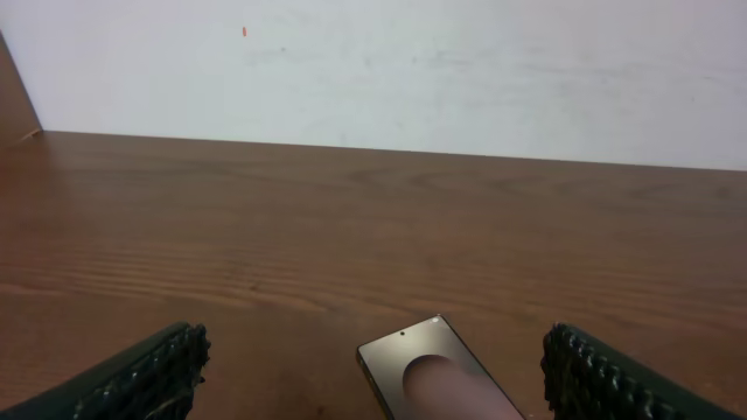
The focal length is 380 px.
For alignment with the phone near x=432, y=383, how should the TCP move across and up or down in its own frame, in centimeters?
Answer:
Right: 3.8cm / down: 14.6cm
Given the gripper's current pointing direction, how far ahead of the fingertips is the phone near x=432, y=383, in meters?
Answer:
~0.108m
